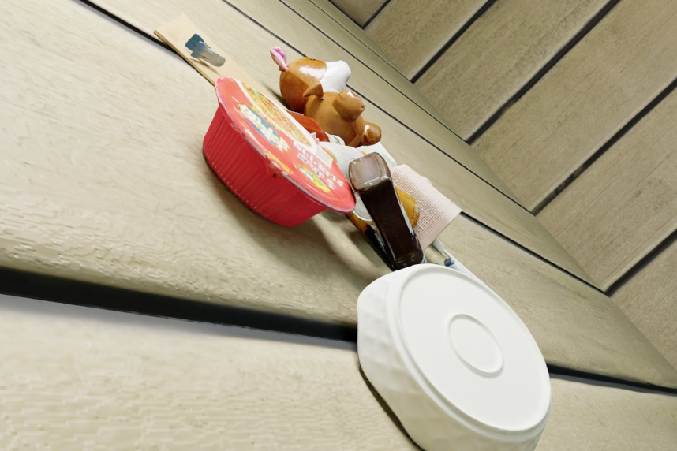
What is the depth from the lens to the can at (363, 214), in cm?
92.6
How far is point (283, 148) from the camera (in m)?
0.718
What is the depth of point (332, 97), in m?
1.058
